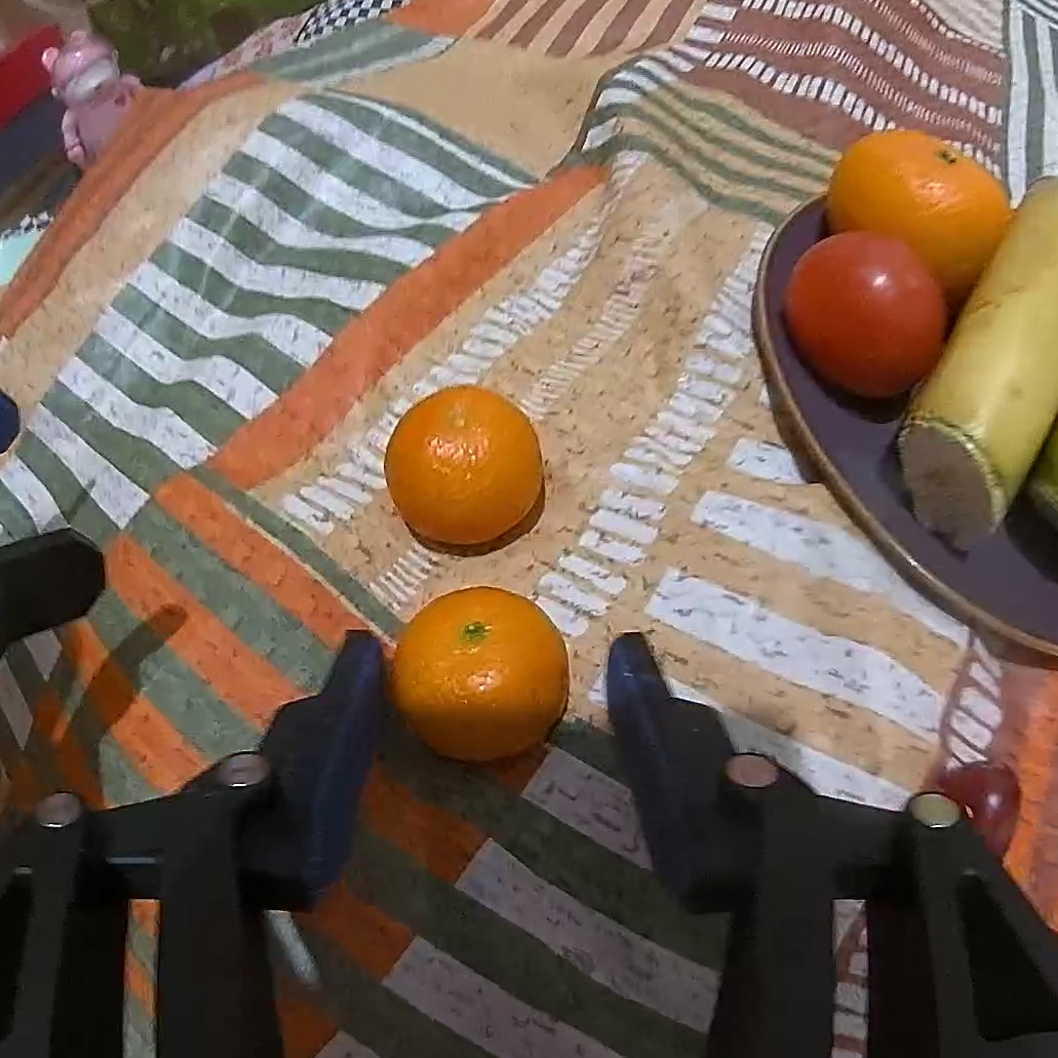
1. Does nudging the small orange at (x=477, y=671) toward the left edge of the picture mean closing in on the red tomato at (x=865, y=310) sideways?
no
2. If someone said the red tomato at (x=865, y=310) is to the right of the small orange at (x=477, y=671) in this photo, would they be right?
yes
